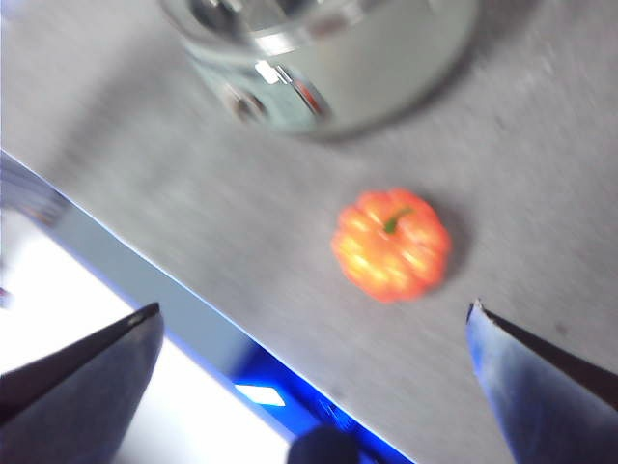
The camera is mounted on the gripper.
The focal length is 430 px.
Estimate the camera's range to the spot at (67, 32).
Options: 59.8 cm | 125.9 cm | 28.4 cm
59.8 cm
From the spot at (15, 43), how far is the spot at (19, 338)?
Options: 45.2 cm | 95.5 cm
45.2 cm
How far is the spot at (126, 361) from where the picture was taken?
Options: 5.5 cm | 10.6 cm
10.6 cm
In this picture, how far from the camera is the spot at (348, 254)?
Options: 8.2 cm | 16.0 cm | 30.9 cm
30.9 cm
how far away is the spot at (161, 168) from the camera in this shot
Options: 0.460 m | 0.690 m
0.460 m
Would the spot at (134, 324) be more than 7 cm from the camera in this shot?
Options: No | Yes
Yes
